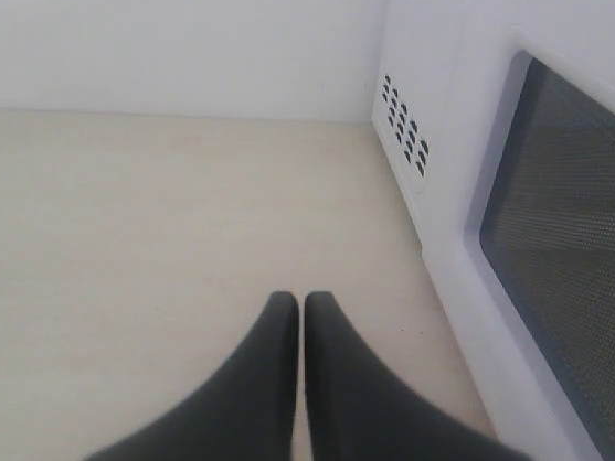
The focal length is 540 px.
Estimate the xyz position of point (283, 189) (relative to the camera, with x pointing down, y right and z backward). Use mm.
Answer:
(-42, -25, -554)

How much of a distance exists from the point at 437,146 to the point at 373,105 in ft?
0.905

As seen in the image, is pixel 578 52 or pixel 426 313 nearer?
pixel 578 52

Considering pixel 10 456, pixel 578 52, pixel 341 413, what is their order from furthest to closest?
pixel 10 456, pixel 578 52, pixel 341 413

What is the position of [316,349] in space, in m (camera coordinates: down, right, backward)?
(0.019, 0.001, -0.089)

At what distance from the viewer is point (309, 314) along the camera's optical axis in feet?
0.337

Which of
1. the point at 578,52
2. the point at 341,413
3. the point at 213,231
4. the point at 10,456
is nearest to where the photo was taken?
the point at 341,413

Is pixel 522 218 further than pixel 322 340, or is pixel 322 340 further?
pixel 522 218

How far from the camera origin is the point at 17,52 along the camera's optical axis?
62.5 centimetres

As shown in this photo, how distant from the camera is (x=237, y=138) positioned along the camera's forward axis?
2.120ft

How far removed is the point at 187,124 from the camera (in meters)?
0.673

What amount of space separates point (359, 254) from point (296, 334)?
377 mm

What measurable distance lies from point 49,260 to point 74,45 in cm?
31.1

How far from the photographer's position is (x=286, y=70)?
25.76 inches

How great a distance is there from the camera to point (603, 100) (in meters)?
0.233

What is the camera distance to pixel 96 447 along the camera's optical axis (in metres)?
0.304

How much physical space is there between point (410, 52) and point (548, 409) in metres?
0.345

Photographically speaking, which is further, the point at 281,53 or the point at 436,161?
the point at 281,53

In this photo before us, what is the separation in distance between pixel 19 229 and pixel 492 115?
388 mm

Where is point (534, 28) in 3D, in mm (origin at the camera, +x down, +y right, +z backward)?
(-106, 119, -284)

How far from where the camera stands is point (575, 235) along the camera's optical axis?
0.263 metres

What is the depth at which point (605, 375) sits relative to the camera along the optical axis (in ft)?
0.799

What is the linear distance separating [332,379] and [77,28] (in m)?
0.645
